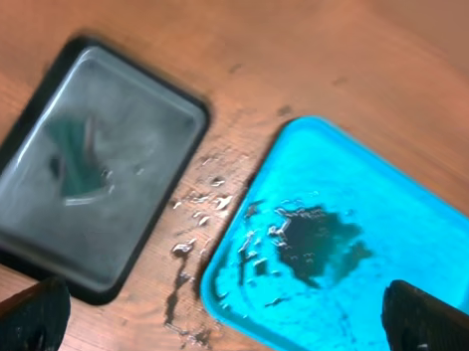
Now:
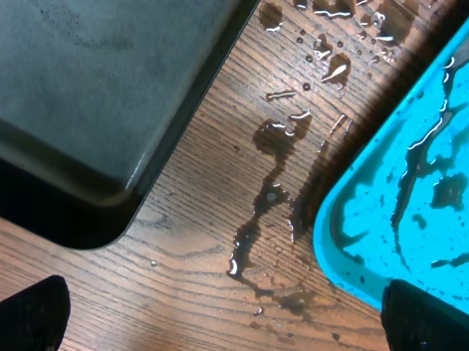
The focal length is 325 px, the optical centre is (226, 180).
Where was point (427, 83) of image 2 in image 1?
[238, 223]
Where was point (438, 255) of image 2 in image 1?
[266, 300]
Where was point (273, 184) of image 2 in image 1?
[181, 273]
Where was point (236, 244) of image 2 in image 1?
[167, 305]
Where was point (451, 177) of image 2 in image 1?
[261, 262]
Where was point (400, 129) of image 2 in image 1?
[232, 243]
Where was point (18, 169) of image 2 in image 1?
[63, 276]
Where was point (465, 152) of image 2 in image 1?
[263, 250]
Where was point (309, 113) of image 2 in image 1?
[194, 240]
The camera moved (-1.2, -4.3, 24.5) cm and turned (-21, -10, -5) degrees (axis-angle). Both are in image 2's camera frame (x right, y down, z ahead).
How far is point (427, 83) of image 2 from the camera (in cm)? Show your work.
Same point in image 1: (238, 223)
Lens distortion: small
Without the rotation = (238, 223) rotated by (21, 10, 5) degrees = (299, 105)
Disparity in x = 299 - 427 = -128 px
Pixels from centre = 299 - 226 = 73 px
Depth = (focal length * move right - pixels from centre * move ahead) / disparity = (325 * (-1.2) - 73 * 24.5) / (-128) = (-390 - 1788.5) / (-128) = -2178.5 / (-128) = 17.0 cm
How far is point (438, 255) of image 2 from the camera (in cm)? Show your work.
Same point in image 1: (266, 300)
Lens distortion: small
Without the rotation = (266, 300) rotated by (21, 10, 5) degrees = (316, 183)
Disparity in x = 316 - 438 = -122 px
Pixels from centre = 316 - 226 = 90 px
Depth = (focal length * move right - pixels from centre * move ahead) / disparity = (325 * (-1.2) - 90 * 24.5) / (-122) = (-390 - 2205) / (-122) = -2595 / (-122) = 21.3 cm
